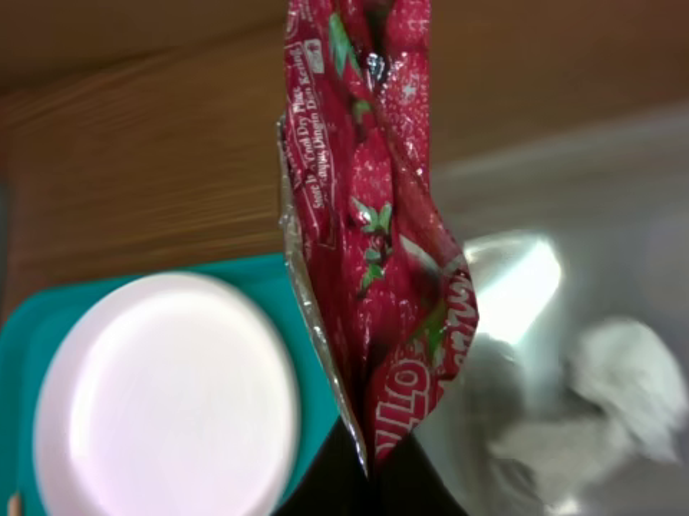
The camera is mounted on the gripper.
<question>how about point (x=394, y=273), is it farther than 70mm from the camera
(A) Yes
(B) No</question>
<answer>A</answer>
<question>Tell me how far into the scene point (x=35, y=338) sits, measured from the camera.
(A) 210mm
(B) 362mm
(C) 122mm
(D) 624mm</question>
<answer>B</answer>
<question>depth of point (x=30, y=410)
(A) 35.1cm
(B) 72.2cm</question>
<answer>A</answer>
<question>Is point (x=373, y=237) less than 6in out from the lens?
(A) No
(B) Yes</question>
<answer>B</answer>
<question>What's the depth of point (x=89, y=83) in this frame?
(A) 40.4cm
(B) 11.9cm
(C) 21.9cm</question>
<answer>A</answer>
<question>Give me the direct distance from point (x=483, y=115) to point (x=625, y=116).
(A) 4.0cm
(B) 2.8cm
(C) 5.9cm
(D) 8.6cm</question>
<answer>D</answer>
